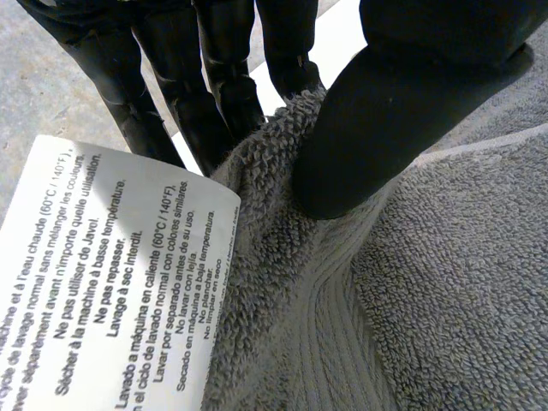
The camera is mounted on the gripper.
Comparing how far the surface at (12, 128) and the surface at (335, 34) are from the camera, the nearer is the surface at (12, 128).
In camera coordinates, the surface at (107, 127) has a depth of 60 centimeters.
Measured from the camera, the surface at (14, 56) is 51 centimeters away.
